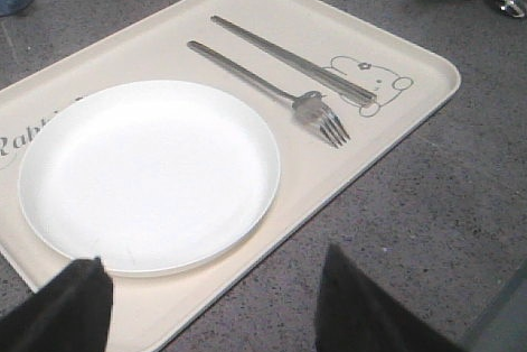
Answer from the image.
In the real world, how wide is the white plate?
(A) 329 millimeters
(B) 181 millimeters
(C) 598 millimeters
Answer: B
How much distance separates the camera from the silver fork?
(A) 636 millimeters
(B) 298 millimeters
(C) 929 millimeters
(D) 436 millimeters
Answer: D
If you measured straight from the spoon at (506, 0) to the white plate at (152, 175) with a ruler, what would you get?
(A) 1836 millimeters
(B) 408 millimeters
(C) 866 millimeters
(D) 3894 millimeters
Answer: B
